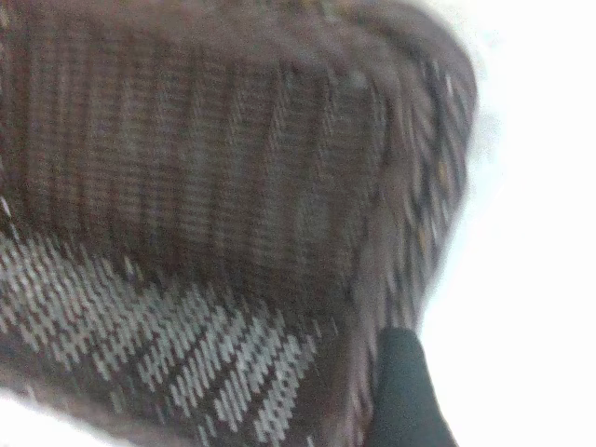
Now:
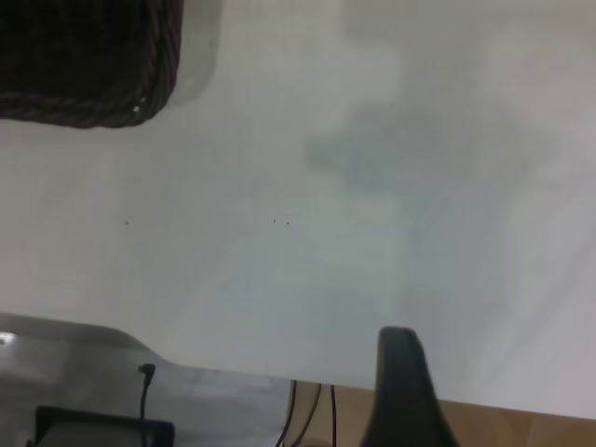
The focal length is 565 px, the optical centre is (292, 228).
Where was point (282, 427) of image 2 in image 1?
out of view
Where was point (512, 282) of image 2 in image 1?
out of view
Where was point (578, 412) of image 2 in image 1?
out of view
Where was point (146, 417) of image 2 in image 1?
out of view
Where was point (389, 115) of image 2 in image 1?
out of view
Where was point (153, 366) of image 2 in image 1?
out of view
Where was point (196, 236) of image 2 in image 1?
out of view
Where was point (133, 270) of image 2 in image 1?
out of view
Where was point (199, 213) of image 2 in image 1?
out of view
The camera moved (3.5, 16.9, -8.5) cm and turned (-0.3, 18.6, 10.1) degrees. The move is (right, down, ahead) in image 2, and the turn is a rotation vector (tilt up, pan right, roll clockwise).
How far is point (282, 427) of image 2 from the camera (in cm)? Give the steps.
Same point in image 1: out of view, so can't triangulate
Depth by eye ≈ 83.3 cm
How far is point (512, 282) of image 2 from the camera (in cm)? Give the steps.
Same point in image 1: out of view, so can't triangulate
Depth by eye ≈ 41.4 cm
